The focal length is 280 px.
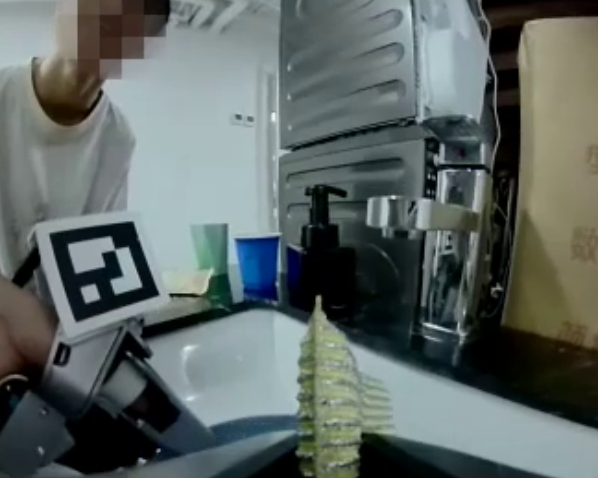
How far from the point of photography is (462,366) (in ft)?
0.543

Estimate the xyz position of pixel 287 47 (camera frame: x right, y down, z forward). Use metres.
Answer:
(-0.051, -0.594, 0.813)

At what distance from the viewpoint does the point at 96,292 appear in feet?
0.438

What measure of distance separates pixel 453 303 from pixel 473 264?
0.038 m

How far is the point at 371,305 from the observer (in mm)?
309

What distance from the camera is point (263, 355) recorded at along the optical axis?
33.2 centimetres

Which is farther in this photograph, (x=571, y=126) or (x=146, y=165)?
(x=146, y=165)

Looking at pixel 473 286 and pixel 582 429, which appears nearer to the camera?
pixel 582 429

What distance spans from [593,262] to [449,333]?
0.146 metres

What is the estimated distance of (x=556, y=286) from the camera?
0.189 m

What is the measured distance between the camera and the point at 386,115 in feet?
1.937

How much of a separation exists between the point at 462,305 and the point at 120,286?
0.808ft

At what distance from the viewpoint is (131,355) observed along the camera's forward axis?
0.476 ft

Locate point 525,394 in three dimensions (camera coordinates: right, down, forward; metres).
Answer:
(0.145, 0.095, 0.125)

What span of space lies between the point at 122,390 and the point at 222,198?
7.420 feet

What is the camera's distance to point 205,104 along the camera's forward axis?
7.043ft
